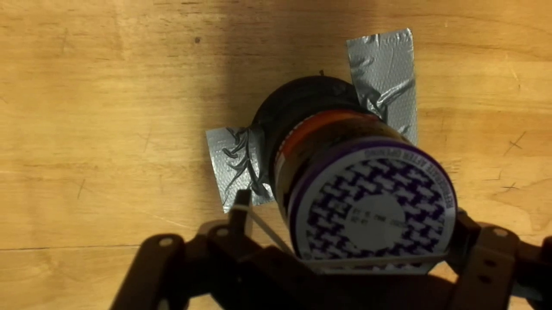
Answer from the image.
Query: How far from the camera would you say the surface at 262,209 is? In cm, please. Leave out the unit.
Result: 26
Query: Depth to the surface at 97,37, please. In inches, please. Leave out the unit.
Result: 9
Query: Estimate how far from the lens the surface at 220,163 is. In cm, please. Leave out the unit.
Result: 25
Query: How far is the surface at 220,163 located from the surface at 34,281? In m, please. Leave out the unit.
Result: 0.19
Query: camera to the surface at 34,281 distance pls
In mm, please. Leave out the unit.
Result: 273
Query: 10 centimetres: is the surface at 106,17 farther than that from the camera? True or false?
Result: True
